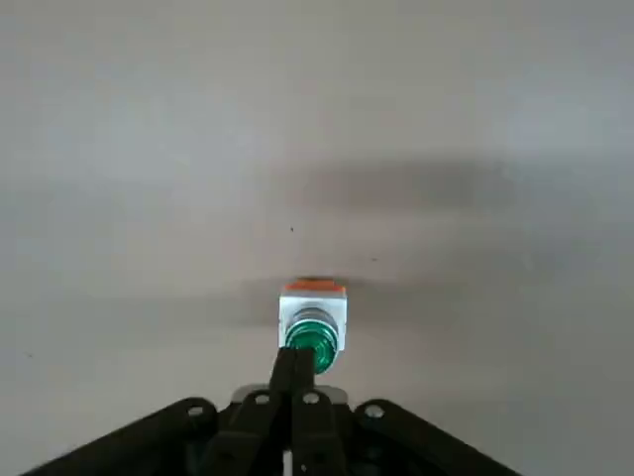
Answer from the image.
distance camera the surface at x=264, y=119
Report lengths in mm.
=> 233 mm
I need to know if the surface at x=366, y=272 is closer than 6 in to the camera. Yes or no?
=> No
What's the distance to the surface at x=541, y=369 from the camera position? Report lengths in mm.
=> 263 mm
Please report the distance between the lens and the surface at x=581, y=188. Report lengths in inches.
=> 9.4 in
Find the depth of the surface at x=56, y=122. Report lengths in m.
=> 0.234 m
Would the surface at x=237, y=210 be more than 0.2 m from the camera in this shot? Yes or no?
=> Yes
